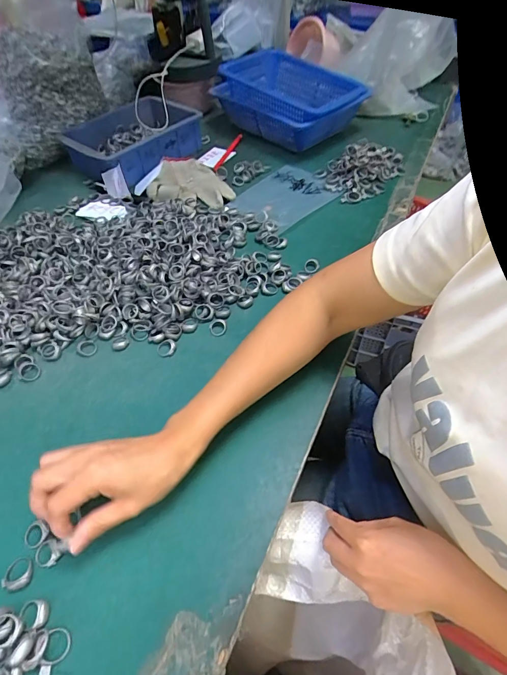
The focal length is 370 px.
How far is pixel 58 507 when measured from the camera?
28.8 cm

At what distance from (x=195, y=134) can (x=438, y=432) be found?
77.6 cm

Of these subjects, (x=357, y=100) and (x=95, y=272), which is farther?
(x=357, y=100)

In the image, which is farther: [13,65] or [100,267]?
[13,65]

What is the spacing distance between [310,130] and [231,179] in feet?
0.625

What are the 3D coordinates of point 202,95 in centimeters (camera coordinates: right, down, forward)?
(-11.9, -56.5, 86.5)

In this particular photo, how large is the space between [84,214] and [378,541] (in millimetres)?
678

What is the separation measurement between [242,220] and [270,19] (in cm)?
67.7

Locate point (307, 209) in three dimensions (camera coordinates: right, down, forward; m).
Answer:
(0.093, -0.221, 0.637)

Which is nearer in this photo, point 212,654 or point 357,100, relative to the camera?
point 212,654

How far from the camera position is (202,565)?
31.5cm

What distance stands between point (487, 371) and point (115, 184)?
0.670 meters

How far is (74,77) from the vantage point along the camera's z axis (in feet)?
2.480

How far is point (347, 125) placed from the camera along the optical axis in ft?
2.755

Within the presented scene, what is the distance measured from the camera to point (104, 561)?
0.318m

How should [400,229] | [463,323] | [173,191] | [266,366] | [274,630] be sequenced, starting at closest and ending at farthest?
[463,323] < [400,229] < [266,366] < [274,630] < [173,191]

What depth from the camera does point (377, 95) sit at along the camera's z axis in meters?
0.847

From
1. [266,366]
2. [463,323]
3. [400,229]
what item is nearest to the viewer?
[463,323]

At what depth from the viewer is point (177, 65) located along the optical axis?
0.856 meters

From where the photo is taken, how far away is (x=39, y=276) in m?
0.541

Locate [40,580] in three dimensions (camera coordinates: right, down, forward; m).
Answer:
(-0.179, 0.204, 0.312)

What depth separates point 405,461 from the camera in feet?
1.304

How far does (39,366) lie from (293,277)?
35.0cm
